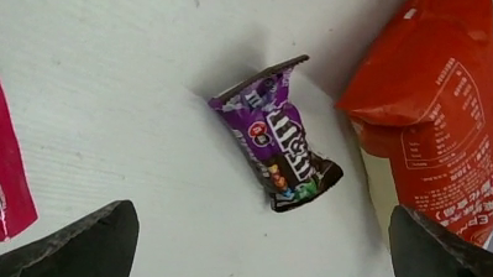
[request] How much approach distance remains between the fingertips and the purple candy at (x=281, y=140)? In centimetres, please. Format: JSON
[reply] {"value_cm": 11}
